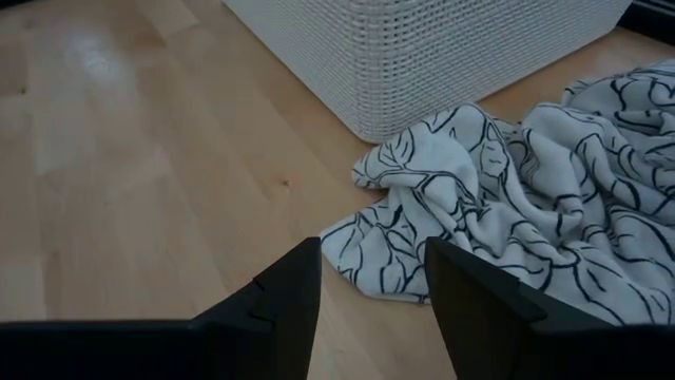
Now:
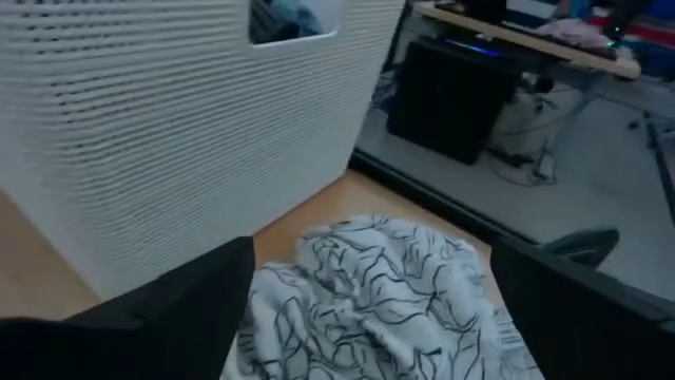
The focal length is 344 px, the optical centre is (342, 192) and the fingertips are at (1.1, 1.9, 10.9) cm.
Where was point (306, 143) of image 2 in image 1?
out of view
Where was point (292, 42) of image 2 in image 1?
out of view
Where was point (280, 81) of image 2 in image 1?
out of view
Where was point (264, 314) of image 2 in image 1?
[552, 148]
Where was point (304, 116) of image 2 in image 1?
out of view
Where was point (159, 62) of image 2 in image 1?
out of view
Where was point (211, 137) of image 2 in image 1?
out of view
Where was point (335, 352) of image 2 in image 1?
[665, 202]
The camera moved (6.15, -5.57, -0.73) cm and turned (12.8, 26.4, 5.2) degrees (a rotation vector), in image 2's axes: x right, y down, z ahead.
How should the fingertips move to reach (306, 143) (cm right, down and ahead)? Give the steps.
Match in image 1: out of view, so can't triangulate
Depth by eye ~ 28.7 cm
Right of the camera = (x - centre x) * depth / focal length = (306 - 342) * 28.7 / 344 = -3.0 cm
Down from the camera = (y - centre y) * depth / focal length = (143 - 192) * 28.7 / 344 = -4.1 cm
From the fingertips = (right, down, depth) - fingertips = (-3.0, -4.1, 28.7) - (1.1, 1.9, 10.9) = (-4.1, -6.0, 17.8) cm
Is that point where the fingertips would close? no
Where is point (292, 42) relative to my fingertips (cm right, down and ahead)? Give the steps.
Match in image 1: out of view, so can't triangulate
Depth by eye ~ 21.0 cm
Right of the camera = (x - centre x) * depth / focal length = (292 - 342) * 21.0 / 344 = -3.1 cm
Down from the camera = (y - centre y) * depth / focal length = (42 - 192) * 21.0 / 344 = -9.2 cm
From the fingertips = (right, down, depth) - fingertips = (-3.1, -9.2, 21.0) - (1.1, 1.9, 10.9) = (-4.2, -11.1, 10.1) cm
Is that point where the fingertips would close? no
